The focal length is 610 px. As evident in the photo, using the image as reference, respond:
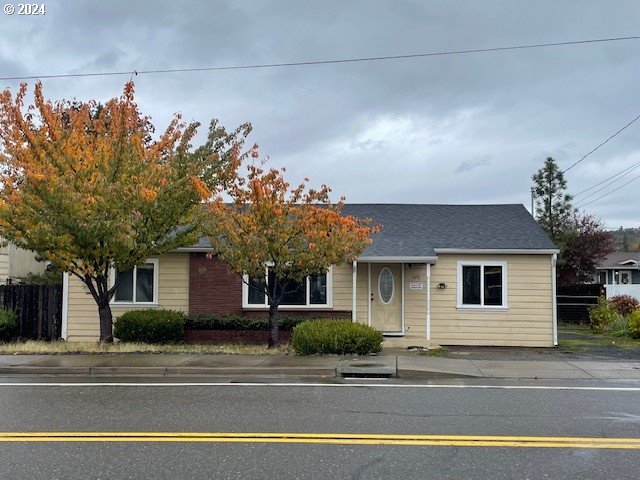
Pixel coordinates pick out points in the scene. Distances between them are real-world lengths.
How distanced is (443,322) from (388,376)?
652 centimetres

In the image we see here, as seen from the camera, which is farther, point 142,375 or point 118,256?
point 118,256

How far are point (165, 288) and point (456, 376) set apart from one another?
31.1 feet

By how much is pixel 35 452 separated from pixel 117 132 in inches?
352

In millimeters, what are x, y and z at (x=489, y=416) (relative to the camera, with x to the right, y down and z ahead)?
(2109, 2196, 7617)

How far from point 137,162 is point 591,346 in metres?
12.5

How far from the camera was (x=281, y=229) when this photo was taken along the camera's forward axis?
13234 millimetres

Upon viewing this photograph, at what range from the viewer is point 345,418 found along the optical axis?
7496mm

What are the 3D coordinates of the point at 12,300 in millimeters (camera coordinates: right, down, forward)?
(-8523, 1677, 16969)

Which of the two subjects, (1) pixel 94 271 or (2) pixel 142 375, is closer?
(2) pixel 142 375

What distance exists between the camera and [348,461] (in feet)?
18.7

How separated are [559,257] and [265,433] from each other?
956 inches

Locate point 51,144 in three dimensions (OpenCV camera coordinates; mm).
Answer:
(-5736, -2040, 13078)

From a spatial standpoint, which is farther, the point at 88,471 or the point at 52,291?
the point at 52,291

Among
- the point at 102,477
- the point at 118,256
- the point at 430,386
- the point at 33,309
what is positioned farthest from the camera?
the point at 33,309

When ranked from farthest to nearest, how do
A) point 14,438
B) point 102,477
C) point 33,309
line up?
point 33,309, point 14,438, point 102,477

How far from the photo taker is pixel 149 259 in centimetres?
1744

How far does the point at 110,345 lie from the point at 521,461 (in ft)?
37.2

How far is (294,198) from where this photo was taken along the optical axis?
533 inches

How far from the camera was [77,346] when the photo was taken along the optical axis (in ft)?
48.5

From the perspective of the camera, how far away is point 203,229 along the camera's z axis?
13.9 metres

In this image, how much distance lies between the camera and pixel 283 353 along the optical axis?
44.9ft

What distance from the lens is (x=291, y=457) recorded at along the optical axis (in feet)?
19.1
